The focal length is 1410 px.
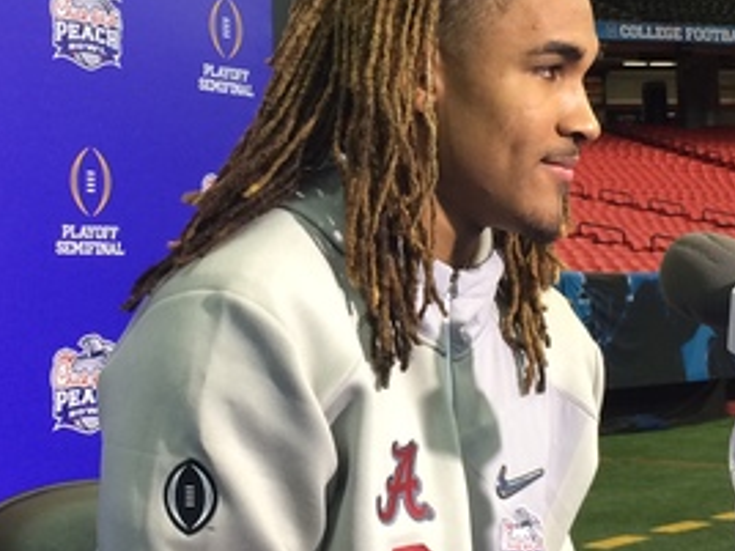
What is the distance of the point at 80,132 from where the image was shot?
3.13 metres

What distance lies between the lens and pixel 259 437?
120 cm

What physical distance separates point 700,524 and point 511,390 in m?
4.80

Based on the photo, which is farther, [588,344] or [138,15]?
[138,15]

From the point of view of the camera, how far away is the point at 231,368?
119 cm

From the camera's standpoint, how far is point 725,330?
1.23m

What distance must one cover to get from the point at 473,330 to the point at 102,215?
1860mm

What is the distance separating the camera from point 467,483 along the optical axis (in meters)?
1.43

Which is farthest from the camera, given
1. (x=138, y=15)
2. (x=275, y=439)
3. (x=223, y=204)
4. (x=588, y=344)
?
(x=138, y=15)

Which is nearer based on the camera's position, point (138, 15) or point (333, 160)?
point (333, 160)

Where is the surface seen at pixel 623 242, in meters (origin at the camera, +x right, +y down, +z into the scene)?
(2.68, -0.35, 14.91)

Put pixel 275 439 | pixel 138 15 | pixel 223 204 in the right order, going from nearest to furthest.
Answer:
pixel 275 439 → pixel 223 204 → pixel 138 15

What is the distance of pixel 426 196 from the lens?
1391 millimetres

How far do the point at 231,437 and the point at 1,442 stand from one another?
1.86 metres

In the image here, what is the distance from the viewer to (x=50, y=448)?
3.02 meters

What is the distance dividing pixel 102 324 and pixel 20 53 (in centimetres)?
63

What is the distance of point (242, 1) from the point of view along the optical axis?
363cm

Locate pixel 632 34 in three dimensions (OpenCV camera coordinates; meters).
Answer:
(3.90, -3.56, 20.84)

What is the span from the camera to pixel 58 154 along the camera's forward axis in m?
3.08

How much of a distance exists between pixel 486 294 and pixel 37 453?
1.73 meters

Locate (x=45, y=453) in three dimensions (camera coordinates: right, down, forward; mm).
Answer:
(-689, 380, 3013)

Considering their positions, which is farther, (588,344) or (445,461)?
(588,344)

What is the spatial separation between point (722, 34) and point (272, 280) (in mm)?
21182
